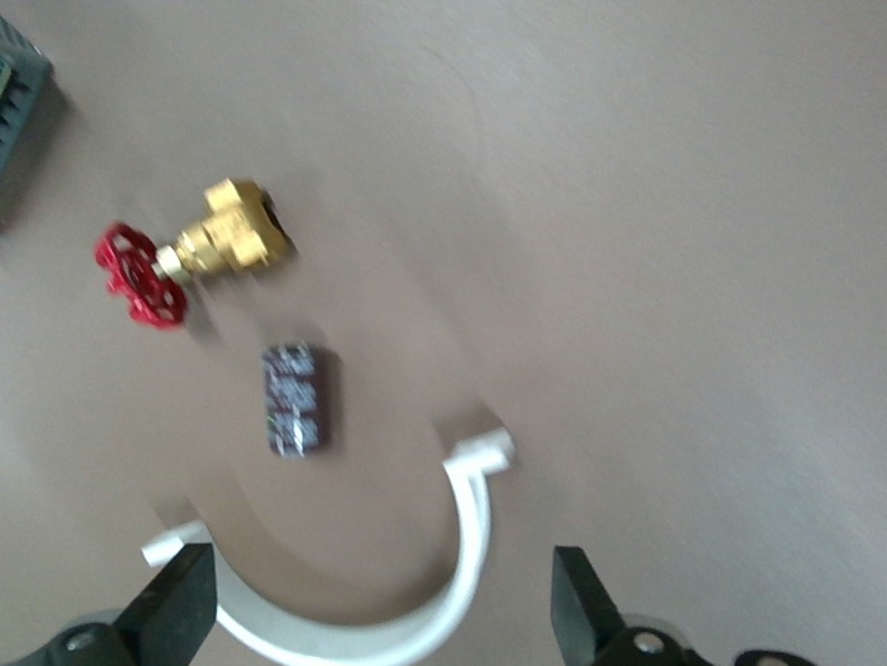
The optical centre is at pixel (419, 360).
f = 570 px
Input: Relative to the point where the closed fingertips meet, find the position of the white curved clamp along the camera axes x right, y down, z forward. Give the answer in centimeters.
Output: [-4.2, 8.3, 12.3]
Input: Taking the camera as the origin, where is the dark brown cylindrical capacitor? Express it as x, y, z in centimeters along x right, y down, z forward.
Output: [-5.5, 0.3, 25.1]
